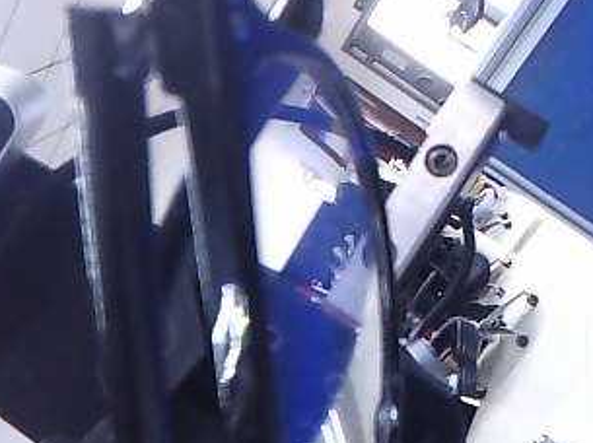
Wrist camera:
Operator: depth from camera for the spot at (14,395)
Measure in centimeters. Spell it out.
Robot: eighteen centimetres
Operator: camera to the spot at (584,26) distance pls
Measure in centimeters. Spell it out.
Robot: forty-six centimetres
Operator: Depth to the spot at (488,399), please. Measure in centimeters. Spell it out.
Robot: five hundred two centimetres
Operator: Quick one: the spot at (582,49) nearer the lens than the spot at (185,39)? Answer yes or no.
Robot: no
Operator: With the spot at (2,286) as zero, what's the depth of the spot at (541,94) (centimeters)? Spell it out.
Robot: twenty-nine centimetres
